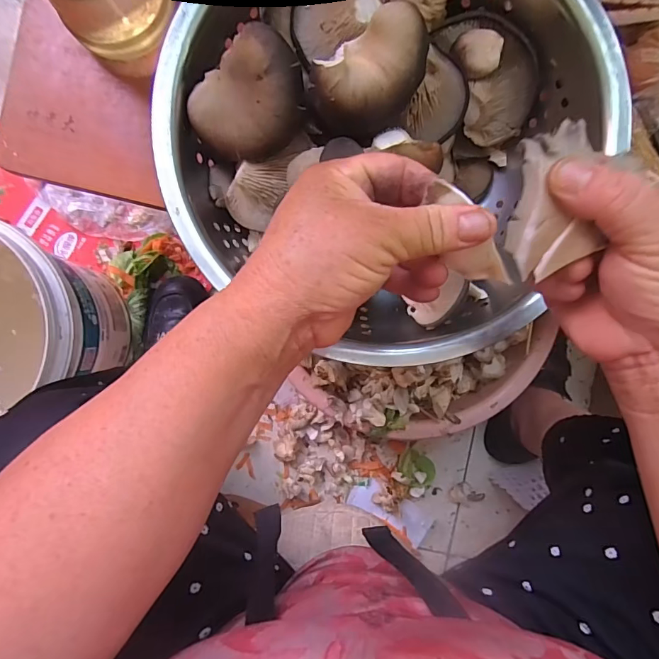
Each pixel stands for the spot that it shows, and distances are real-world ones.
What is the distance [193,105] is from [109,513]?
29.6 centimetres

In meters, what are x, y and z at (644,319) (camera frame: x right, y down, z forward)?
(0.144, -0.005, 0.194)

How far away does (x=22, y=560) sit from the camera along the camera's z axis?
161 millimetres

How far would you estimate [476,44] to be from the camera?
1.184ft

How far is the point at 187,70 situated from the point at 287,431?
51.5 cm

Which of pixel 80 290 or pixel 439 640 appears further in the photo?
pixel 80 290

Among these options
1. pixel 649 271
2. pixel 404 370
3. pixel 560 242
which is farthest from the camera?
pixel 404 370

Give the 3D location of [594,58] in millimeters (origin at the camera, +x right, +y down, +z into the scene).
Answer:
(209, -213, 333)

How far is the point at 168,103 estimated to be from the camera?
12.75 inches

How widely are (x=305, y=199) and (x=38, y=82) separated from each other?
1.382 ft

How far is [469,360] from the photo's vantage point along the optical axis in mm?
583

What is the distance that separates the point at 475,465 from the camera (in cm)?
72.5

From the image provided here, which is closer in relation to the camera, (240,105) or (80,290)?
(240,105)

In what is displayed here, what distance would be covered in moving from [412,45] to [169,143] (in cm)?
19.0

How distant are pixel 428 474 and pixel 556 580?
388 millimetres

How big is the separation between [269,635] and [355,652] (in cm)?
4.6

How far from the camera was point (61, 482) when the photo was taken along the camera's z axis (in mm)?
171

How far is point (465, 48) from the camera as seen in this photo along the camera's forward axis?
36.4 cm

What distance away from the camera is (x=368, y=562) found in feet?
1.190

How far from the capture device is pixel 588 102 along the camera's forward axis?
349 mm

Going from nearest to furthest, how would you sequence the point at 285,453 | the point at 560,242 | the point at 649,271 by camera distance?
1. the point at 649,271
2. the point at 560,242
3. the point at 285,453

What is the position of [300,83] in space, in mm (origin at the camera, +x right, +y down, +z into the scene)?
(-21, -179, 309)

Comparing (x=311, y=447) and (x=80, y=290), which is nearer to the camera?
(x=80, y=290)
